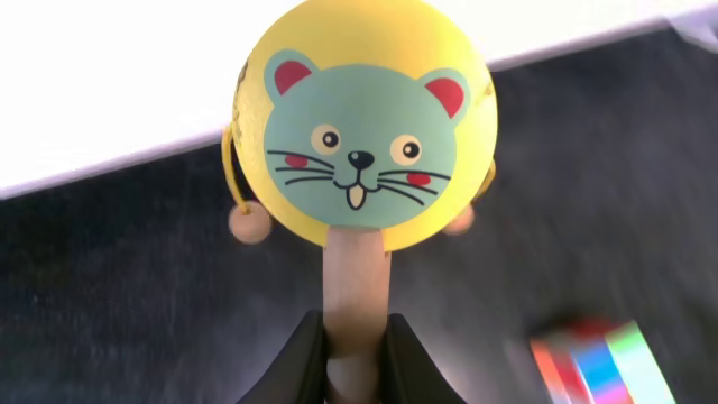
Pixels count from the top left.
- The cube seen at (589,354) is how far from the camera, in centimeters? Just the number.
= 22.6
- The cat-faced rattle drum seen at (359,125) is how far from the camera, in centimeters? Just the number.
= 7.4
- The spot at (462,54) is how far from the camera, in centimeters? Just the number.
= 7.3
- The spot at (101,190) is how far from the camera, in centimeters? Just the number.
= 27.8
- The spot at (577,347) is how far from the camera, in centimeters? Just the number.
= 23.2
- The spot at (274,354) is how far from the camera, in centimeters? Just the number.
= 26.3
